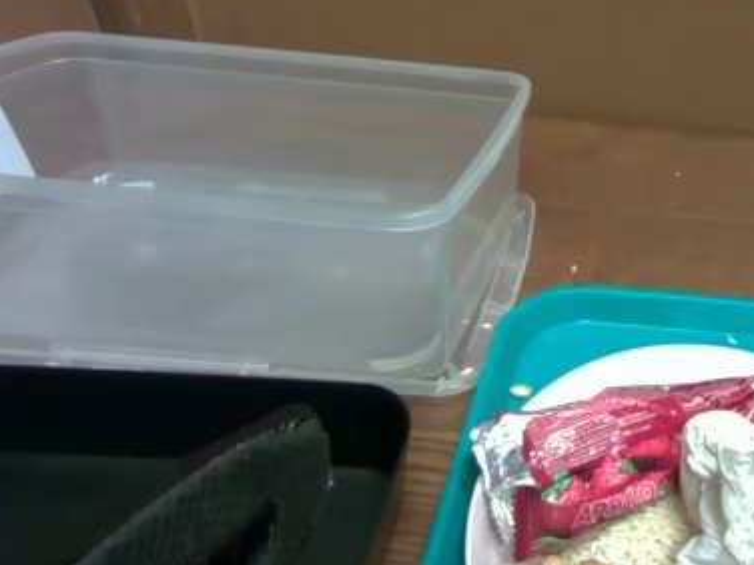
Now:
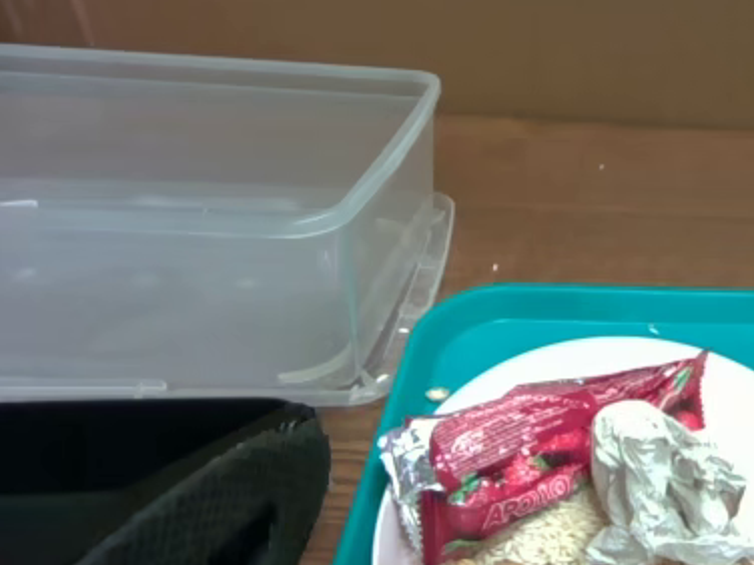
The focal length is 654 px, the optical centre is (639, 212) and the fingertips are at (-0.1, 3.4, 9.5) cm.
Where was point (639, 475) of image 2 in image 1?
[734, 487]
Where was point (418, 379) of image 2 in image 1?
[503, 375]
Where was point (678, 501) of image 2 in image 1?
out of view
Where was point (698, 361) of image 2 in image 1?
out of view
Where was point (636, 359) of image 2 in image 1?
[719, 369]
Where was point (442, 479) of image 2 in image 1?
[535, 475]
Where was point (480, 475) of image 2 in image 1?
[571, 474]
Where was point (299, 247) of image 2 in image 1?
[400, 240]
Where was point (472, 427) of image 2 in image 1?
[564, 426]
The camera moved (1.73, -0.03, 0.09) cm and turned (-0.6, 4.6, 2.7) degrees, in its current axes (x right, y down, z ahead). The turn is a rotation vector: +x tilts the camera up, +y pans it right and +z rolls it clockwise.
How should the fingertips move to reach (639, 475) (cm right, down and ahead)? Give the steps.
Match in image 1: (734, 487)
Lens distortion: small
With the camera's turn undone = (734, 487) rotated by (0.6, -4.6, -2.7) degrees = (693, 473)
Disparity in x = 693 - 639 = 54 px
Pixels from centre = 693 - 639 = 54 px
Depth = (focal length * move right - pixels from centre * move ahead) / disparity = (654 * 1.73 - 54 * 0.09) / 54 = (1131.42 - 4.86) / 54 = 1126.56 / 54 = 20.9 cm
Right of the camera = (x - centre x) * depth / focal length = (639 - 639) * 20.9 / 654 = 0.0 cm
Down from the camera = (y - centre y) * depth / focal length = (475 - 212) * 20.9 / 654 = 8.4 cm
Offset = (right, down, depth) - fingertips = (0.0, 8.4, 20.9) - (-0.1, 3.4, 9.5) = (0.1, 5.0, 11.4) cm
Is that point where the fingertips would close? no
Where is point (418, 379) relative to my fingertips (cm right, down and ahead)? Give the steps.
Match in image 1: (503, 375)
Lens distortion: small
With the camera's turn undone = (503, 375) rotated by (0.6, -4.6, -2.7) degrees = (456, 378)
Disparity in x = 456 - 418 = 38 px
Pixels from centre = 456 - 639 = -183 px
Depth = (focal length * move right - pixels from centre * move ahead) / disparity = (654 * 1.73 - (-183) * 0.09) / 38 = (1131.42 - (-16.47)) / 38 = 1147.89 / 38 = 30.2 cm
Right of the camera = (x - centre x) * depth / focal length = (418 - 639) * 30.2 / 654 = -10.2 cm
Down from the camera = (y - centre y) * depth / focal length = (379 - 212) * 30.2 / 654 = 7.7 cm
Offset = (right, down, depth) - fingertips = (-10.2, 7.7, 30.2) - (-0.1, 3.4, 9.5) = (-10.1, 4.3, 20.7) cm
Is that point where the fingertips would close? no
